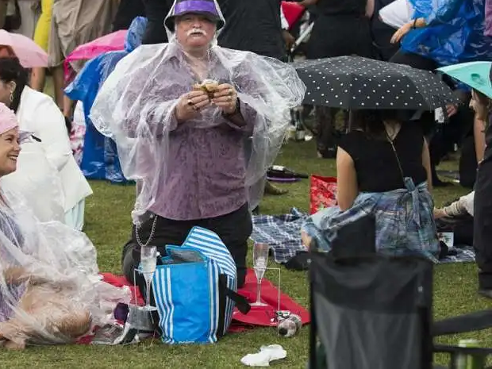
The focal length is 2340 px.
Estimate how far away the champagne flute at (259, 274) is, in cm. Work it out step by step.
Opposite edges: (260, 242), (260, 306)
Real size ≈ 28.8 cm
Size in the image = 306 - 242 = 64 px
Distance = focal length · real size / size in the image = 2340 · 28.8 / 64 = 1053.0 cm
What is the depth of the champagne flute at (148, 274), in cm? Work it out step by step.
Opposite edges: (150, 245), (146, 305)
Real size ≈ 25.3 cm
Size in the image = √((150 - 146)² + (305 - 245)²) = 60 px
Distance = focal length · real size / size in the image = 2340 · 25.3 / 60 = 986.7 cm
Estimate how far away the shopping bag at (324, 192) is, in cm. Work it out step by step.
Opposite edges: (313, 174), (313, 213)
Real size ≈ 22.8 cm
Size in the image = 213 - 174 = 39 px
Distance = focal length · real size / size in the image = 2340 · 22.8 / 39 = 1368.0 cm
